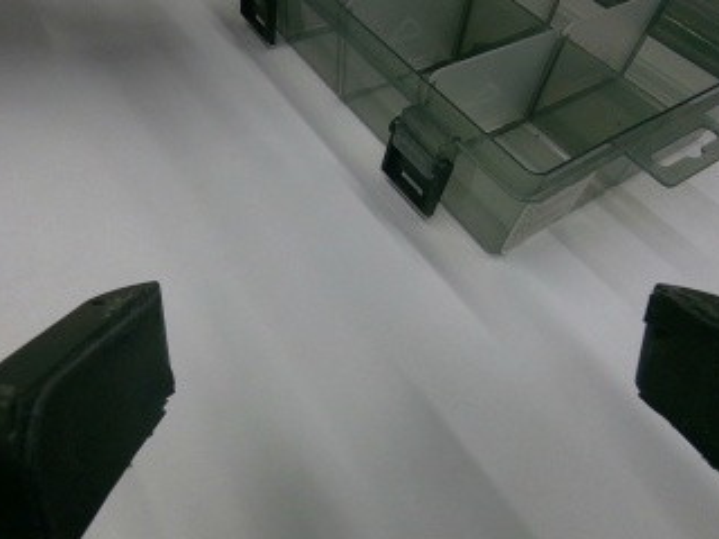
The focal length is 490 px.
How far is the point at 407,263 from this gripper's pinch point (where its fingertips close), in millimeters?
53

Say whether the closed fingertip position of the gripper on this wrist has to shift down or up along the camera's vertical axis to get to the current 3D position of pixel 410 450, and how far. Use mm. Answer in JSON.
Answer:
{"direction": "down", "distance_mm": 42}

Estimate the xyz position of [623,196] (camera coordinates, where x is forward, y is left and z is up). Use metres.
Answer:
(0.189, -0.103, 0.028)

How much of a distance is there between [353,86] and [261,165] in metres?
0.048

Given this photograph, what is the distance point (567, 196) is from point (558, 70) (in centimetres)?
5.9

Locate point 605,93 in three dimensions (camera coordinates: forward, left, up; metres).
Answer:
(0.170, -0.087, 0.062)

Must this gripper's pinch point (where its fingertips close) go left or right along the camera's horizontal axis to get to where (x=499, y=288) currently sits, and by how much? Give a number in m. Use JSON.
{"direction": "right", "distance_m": 0.037}

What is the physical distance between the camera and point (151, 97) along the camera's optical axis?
0.655 feet

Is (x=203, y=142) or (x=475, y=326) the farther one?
(x=203, y=142)

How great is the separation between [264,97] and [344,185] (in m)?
0.059

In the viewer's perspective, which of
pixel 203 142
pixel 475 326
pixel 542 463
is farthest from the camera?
pixel 203 142

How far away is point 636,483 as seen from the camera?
13.0 centimetres

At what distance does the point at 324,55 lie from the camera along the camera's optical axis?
0.661 feet

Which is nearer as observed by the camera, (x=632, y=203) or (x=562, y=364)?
(x=562, y=364)

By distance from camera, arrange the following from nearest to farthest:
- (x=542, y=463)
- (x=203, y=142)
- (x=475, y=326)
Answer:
1. (x=542, y=463)
2. (x=475, y=326)
3. (x=203, y=142)

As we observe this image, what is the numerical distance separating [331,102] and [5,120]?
0.126 metres

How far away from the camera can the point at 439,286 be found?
0.160 meters

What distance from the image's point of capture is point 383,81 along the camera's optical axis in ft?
0.558

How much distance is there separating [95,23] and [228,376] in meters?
0.189

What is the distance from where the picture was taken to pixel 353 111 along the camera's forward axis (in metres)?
0.201

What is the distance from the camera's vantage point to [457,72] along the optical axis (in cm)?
15.9

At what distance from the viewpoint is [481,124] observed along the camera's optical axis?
7.58 inches

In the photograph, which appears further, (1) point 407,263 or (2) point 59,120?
(2) point 59,120

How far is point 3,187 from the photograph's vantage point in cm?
16.8

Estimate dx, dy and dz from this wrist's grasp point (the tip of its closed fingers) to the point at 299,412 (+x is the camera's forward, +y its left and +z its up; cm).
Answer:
(2.1, 2.5, -3.3)

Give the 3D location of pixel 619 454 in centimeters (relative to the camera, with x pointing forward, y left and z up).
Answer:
(13.4, -7.2, -5.1)

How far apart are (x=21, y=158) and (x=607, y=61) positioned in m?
0.239
